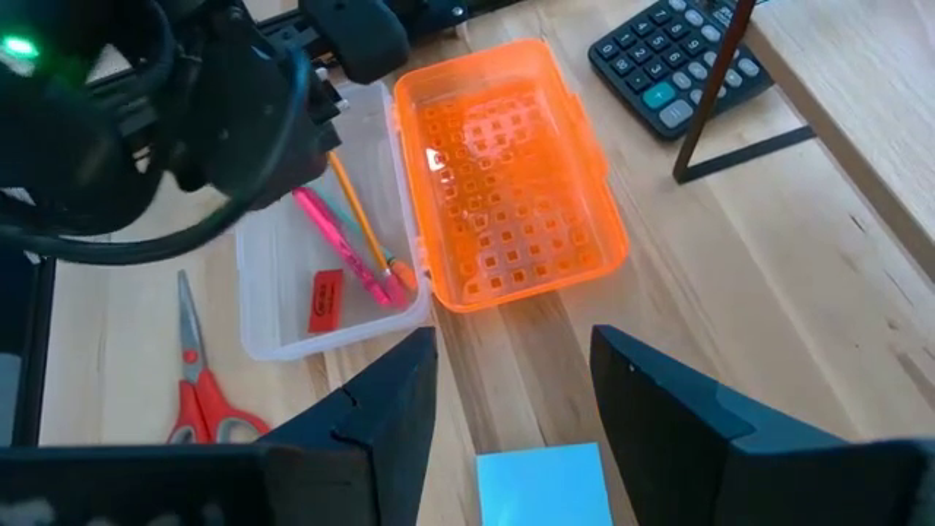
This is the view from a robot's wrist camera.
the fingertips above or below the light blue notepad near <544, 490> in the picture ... above
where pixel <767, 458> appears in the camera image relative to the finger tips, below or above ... below
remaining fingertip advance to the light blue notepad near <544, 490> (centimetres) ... 12.3
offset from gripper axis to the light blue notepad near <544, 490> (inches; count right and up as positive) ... (+1.2, -6.8)
